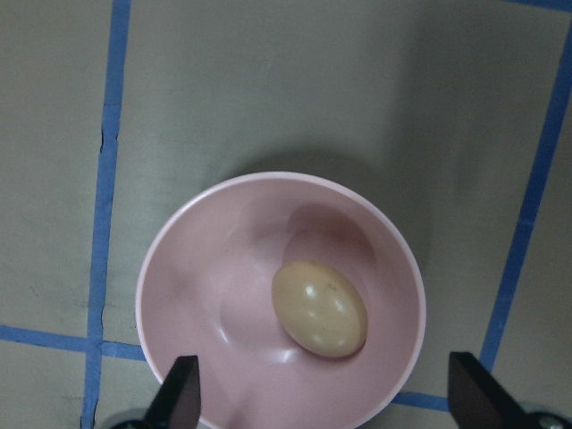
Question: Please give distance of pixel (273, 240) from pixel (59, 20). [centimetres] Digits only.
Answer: 16.6

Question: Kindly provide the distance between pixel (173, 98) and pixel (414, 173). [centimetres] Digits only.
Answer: 13.9

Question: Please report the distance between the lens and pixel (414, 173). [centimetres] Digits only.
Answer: 23.0

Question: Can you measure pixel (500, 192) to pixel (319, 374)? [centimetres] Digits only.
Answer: 14.3

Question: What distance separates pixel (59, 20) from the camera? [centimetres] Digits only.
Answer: 22.1

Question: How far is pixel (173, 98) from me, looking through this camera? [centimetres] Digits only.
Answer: 22.6

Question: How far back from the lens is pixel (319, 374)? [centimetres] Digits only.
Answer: 23.0

